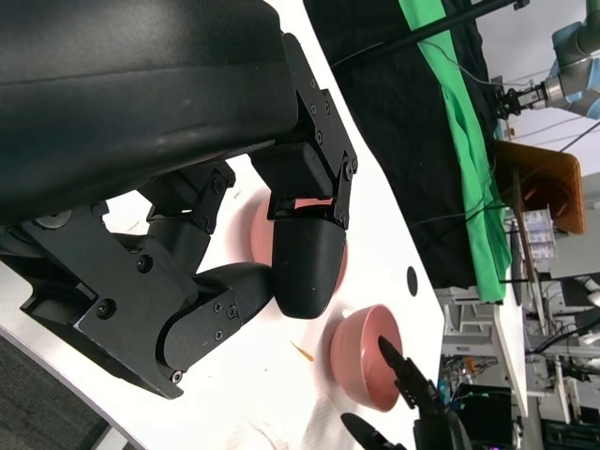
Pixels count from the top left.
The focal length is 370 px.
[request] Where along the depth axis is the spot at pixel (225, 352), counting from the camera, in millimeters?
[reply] 309 mm
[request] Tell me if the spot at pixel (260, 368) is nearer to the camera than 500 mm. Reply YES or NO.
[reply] YES
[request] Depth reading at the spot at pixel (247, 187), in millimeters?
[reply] 364 mm
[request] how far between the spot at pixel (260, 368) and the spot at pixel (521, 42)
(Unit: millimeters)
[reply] 1821 mm
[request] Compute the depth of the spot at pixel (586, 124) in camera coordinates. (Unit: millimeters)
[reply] 1598 mm
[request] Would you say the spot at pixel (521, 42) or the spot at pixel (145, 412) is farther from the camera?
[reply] The spot at pixel (521, 42)
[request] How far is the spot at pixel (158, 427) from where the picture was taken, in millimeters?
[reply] 251 mm
